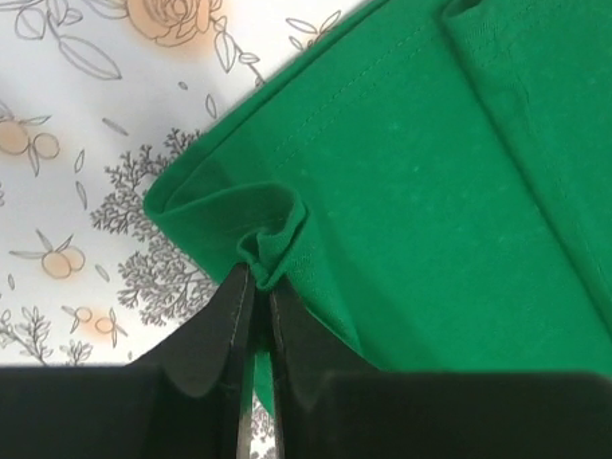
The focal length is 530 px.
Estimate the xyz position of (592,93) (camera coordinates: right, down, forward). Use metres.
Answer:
(0.100, -0.048, 0.190)

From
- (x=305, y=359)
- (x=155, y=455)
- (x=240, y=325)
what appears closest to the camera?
(x=155, y=455)

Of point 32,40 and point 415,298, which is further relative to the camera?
point 415,298

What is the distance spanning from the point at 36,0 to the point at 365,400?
15.8 centimetres

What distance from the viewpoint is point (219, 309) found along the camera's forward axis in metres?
0.109

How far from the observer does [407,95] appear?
0.178m

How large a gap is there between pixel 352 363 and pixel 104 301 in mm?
136

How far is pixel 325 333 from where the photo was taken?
9.6 cm

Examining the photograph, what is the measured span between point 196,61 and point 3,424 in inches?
5.81

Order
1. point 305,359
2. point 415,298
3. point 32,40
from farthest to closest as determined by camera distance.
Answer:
point 415,298 > point 32,40 > point 305,359

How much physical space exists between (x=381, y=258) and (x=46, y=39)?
0.137 metres

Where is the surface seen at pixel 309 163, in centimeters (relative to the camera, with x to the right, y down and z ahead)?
(0.1, -2.3, 18.2)

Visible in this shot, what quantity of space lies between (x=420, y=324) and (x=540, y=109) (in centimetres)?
9.3

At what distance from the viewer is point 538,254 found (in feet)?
0.712

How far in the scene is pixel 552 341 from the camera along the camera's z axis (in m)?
0.238

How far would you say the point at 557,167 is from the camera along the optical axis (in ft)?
0.655

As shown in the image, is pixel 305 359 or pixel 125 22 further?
pixel 125 22

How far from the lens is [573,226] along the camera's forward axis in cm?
21.2

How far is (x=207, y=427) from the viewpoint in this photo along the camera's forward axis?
6.7 centimetres

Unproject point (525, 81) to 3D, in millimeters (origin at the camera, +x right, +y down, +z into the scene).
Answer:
(74, -50, 181)

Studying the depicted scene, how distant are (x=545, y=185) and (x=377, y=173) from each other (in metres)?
0.065

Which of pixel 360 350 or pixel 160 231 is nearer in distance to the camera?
pixel 160 231

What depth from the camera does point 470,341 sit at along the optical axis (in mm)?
228
